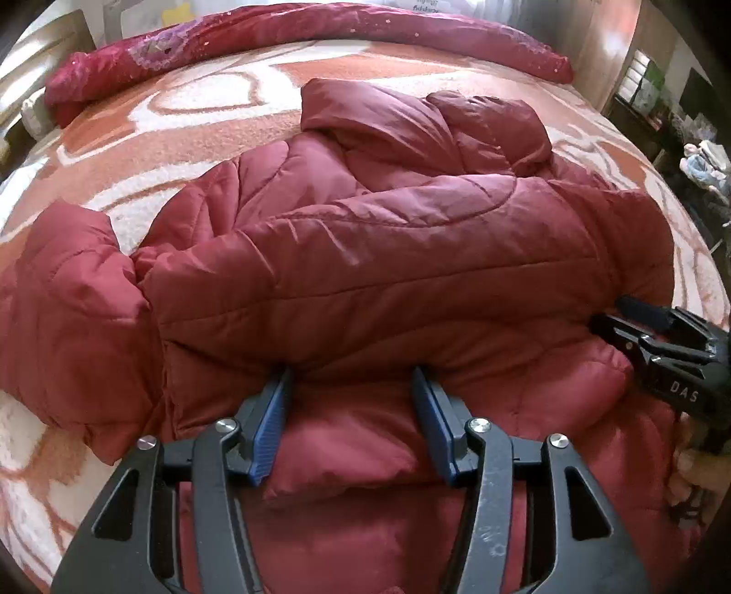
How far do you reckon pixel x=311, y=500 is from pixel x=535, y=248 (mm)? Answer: 140
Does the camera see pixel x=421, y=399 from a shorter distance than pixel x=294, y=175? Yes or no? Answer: Yes.
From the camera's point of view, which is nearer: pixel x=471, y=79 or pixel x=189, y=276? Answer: pixel x=189, y=276
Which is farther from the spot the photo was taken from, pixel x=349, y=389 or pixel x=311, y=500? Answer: pixel x=349, y=389
